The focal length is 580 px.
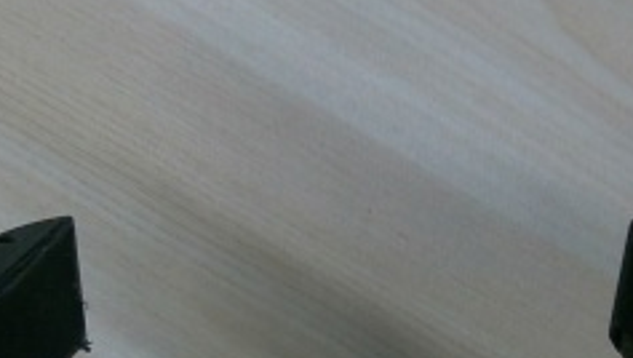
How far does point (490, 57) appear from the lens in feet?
0.529

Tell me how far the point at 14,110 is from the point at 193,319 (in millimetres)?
72

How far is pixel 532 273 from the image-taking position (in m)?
0.150

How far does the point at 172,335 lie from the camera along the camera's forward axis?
14.1 cm

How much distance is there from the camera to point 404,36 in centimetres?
16.1

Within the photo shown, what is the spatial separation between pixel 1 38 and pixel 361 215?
0.107 m

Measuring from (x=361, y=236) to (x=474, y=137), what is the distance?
40 mm

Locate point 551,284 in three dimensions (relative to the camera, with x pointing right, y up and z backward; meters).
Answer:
(0.060, -0.027, -0.150)

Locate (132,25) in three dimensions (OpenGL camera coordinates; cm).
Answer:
(-5.0, 4.1, -15.6)

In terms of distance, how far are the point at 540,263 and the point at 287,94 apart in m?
0.079

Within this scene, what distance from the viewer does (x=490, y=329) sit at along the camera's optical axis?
14.7 cm

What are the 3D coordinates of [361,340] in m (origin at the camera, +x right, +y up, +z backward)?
(0.011, -0.041, -0.144)

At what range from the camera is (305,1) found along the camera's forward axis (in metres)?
0.161

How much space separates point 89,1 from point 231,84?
0.045 meters

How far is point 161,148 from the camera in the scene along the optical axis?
15.0cm

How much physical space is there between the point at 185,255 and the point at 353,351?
4.9 centimetres

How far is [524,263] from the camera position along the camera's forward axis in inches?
5.93

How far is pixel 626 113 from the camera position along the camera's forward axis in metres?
0.161
